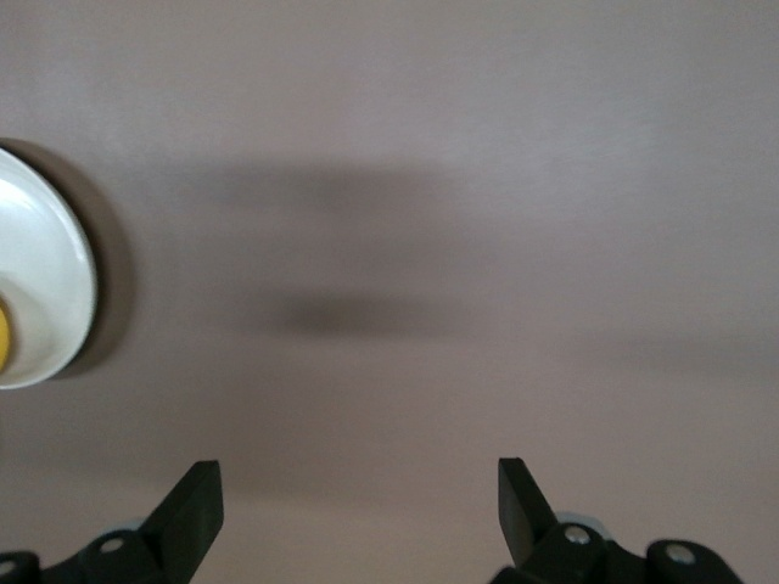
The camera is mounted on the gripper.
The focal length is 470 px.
Operator: Robot, how far forward along the approach axis is the white plate seen at (46, 264) from your fingertips? (in centimetres)
Robot: 20.9 cm
Operator: What two moves in the plane perpendicular to the gripper's axis would put the TCP in line with the white plate seen at (46, 264)? (in centimetres)
Robot: 25.5 cm to the left, then 5.9 cm up
